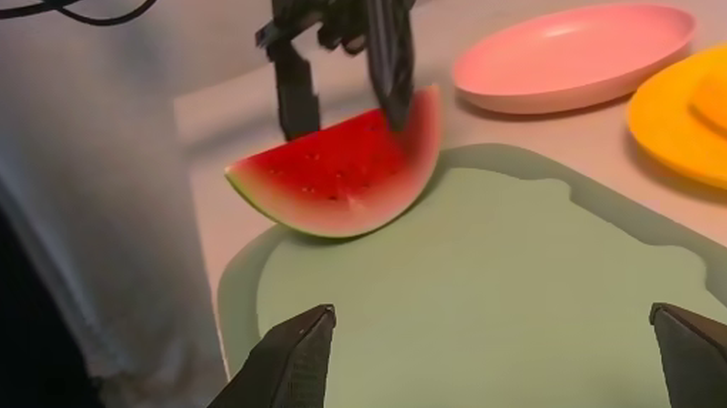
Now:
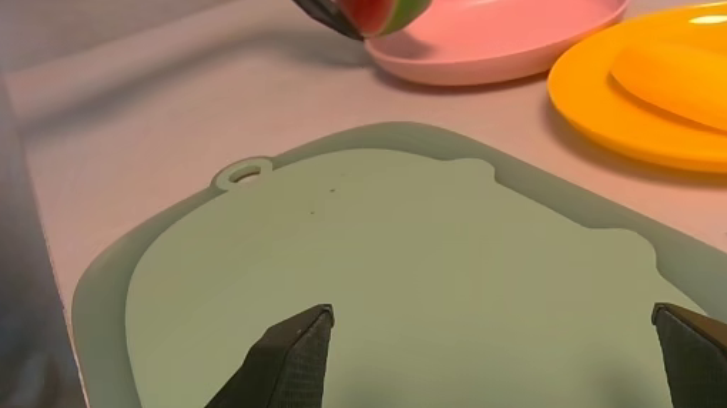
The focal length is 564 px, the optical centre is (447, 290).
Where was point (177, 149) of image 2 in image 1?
hidden
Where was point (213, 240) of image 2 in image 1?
[326, 244]
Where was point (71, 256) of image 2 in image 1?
[217, 253]
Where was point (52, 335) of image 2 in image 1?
[191, 322]
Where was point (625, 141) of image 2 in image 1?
[691, 167]
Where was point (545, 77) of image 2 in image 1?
[626, 102]
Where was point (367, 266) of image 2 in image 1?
[449, 271]
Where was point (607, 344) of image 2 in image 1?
[650, 349]
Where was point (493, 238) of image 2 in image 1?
[561, 252]
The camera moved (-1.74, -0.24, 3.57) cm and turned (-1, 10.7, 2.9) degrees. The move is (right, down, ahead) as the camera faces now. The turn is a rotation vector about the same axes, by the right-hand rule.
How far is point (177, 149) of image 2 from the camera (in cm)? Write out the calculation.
Same point in image 1: hidden, so can't triangulate
Estimated depth: about 36.9 cm
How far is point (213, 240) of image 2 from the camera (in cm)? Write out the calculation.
Same point in image 1: (326, 244)
Lens distortion: small
With the camera's turn undone = (326, 244) rotated by (1, -10.7, -2.9) degrees = (207, 240)
Parallax in x = 207 - 213 = -6 px, too small to triangulate
Estimated depth: about 27.5 cm
